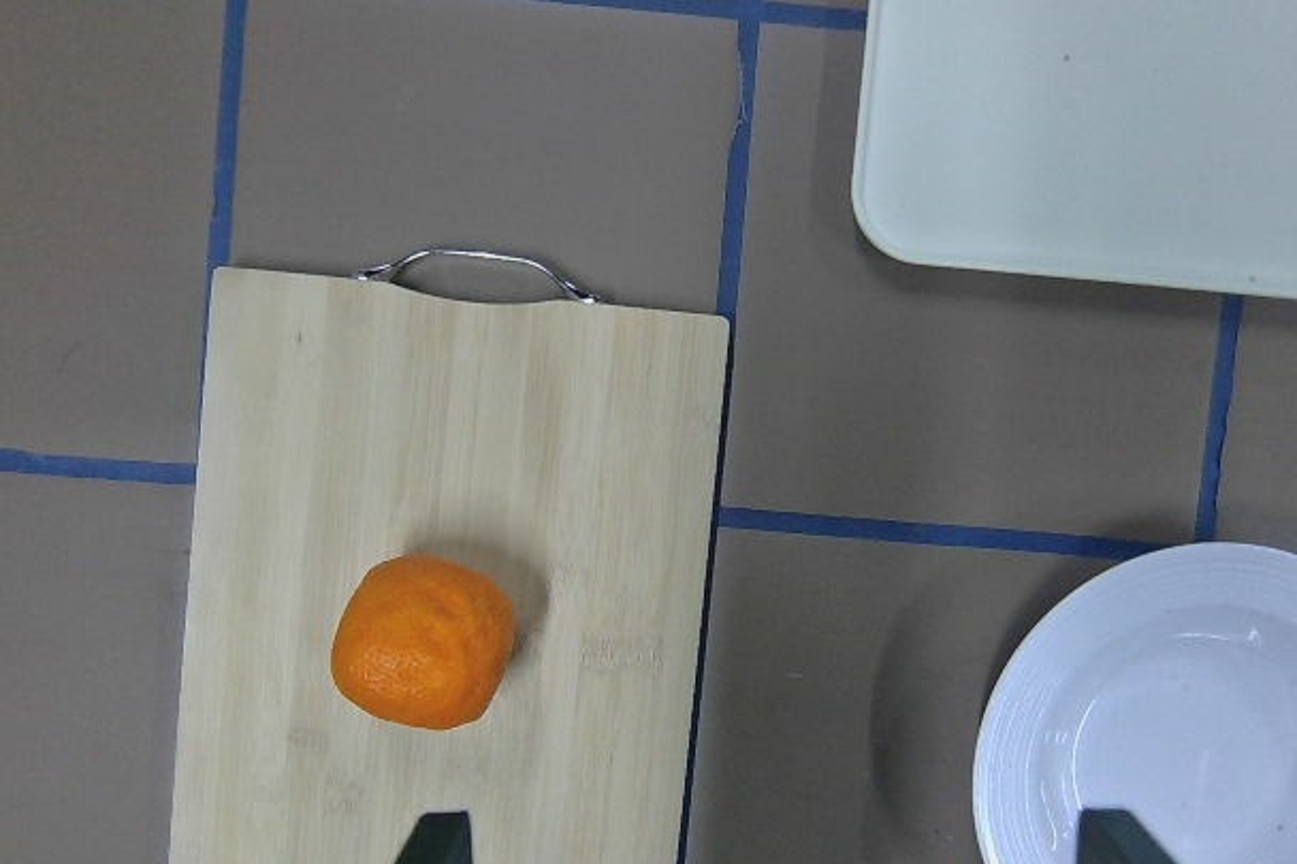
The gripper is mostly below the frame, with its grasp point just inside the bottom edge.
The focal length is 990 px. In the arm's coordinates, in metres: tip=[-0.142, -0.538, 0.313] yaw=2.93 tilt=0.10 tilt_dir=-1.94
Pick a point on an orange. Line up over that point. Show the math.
Orange: pixel (423, 643)
Going straight down, the gripper lands at: (709, 592)
Gap right in the image ≈ -0.120 m
Gap up in the image ≈ -0.009 m
Image right, in the arm's axes = (cos(yaw), sin(yaw)) = (cos(2.93), sin(2.93)) = (-0.978, 0.210)
Image up, in the arm's axes = (-sin(yaw), cos(yaw)) = (-0.210, -0.978)
Move = gap right · image right + gap up · image up = -0.120 · (-0.978, 0.210) + (-0.009) · (-0.210, -0.978) = (0.119, -0.016) m
Goal = tip + move = (-0.142, -0.538) + (0.119, -0.016) = (-0.023, -0.554) m
Length of the move = √(0.119² + (-0.016)²) = 0.120 m
Already lined up (within 0.02 m)? 0.120 ≥ 0.02, so no
